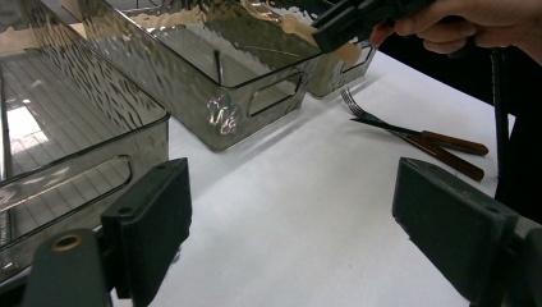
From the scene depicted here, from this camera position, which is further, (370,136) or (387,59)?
(387,59)

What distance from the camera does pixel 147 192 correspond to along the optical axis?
2.85 inches

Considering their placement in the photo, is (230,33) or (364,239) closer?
(364,239)

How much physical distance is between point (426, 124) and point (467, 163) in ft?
0.294

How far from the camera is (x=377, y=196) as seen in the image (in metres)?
0.281

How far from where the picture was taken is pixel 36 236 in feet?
0.522

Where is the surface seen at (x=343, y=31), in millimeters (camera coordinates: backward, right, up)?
(-237, 63, 104)

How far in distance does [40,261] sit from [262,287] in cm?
16.4

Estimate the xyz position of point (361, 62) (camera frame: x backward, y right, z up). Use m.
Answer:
(-0.421, 0.140, 0.139)

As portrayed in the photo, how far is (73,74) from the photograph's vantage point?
0.925 ft

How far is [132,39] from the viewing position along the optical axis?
0.279m

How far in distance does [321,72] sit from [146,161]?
255mm

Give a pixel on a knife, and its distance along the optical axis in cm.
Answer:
(421, 133), 36.0 cm

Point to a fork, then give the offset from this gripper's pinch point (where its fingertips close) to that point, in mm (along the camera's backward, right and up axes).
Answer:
(368,115), offset (-270, 126, 58)

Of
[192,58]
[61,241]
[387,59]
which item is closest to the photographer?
[61,241]

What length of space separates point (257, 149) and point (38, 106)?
0.703 feet

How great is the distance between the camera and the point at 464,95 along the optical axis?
20.55 inches

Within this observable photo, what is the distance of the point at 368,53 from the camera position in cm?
42.2

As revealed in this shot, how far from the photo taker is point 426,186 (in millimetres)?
82
